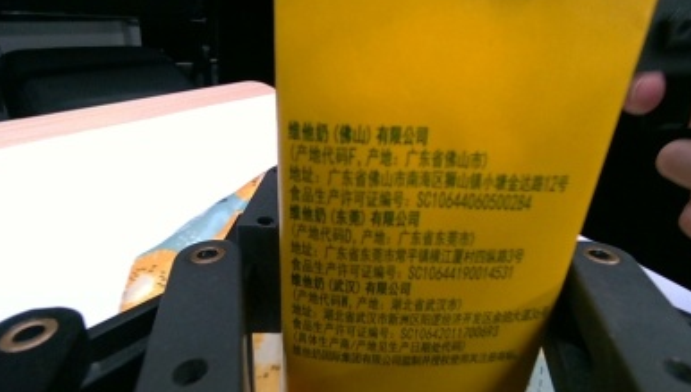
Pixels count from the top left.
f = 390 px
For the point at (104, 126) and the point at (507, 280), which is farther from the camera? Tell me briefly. The point at (104, 126) sits farther back.
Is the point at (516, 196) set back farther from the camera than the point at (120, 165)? Nope.
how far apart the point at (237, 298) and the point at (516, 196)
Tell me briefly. Estimated: 47 mm.
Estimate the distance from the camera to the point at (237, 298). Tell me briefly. 64 mm from the camera.
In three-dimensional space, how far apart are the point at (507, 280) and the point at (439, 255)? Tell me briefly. 14 mm
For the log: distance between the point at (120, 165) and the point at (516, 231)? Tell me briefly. Roughly 348 mm.
